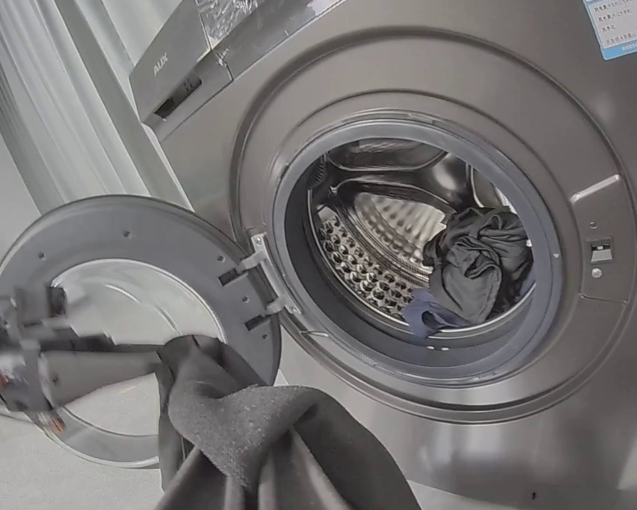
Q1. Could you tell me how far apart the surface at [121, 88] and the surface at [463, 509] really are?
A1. It comes to 1.753 metres.

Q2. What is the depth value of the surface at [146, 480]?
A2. Roughly 0.767 metres.

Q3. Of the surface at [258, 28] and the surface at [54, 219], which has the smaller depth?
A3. the surface at [258, 28]

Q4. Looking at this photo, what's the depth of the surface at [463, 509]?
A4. Looks like 0.497 metres.

